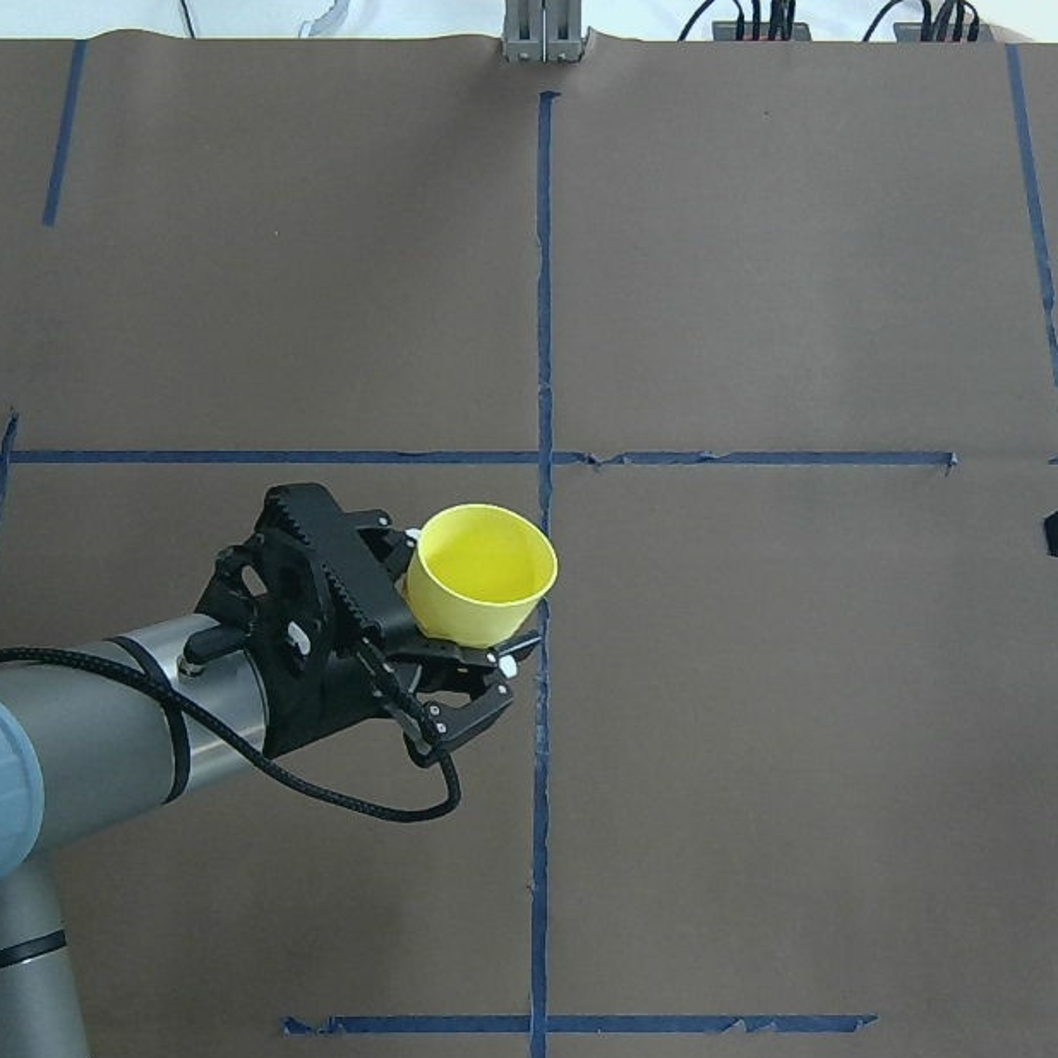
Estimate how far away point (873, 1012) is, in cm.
76.1
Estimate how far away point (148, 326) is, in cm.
93.5
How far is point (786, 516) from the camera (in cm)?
88.7
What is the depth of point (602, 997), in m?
0.763
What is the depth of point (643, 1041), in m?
0.752
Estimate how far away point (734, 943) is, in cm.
77.1
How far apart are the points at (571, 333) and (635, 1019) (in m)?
0.507
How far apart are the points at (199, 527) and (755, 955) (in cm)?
49.1
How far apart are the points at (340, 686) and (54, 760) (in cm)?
13.6
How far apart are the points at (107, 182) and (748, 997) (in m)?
0.798
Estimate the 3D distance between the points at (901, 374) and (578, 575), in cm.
30.2
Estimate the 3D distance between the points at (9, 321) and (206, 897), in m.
0.480
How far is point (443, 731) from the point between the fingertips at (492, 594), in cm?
11.4
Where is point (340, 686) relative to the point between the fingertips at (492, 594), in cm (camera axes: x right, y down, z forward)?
-6.3, 4.3, -12.1
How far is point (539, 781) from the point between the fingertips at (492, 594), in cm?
18.5
